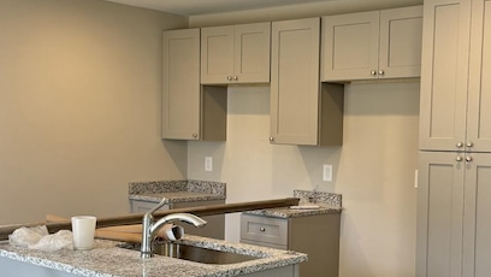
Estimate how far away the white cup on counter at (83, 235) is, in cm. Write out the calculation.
Endpoints: (83, 215), (83, 250)
True size ≈ 15.5 cm
Apparent size = 250 − 215 = 35 px
Focal length ≈ 690 px
Distance = focal length × true size / apparent size = 690 × 15.5 / 35 = 305.6 cm
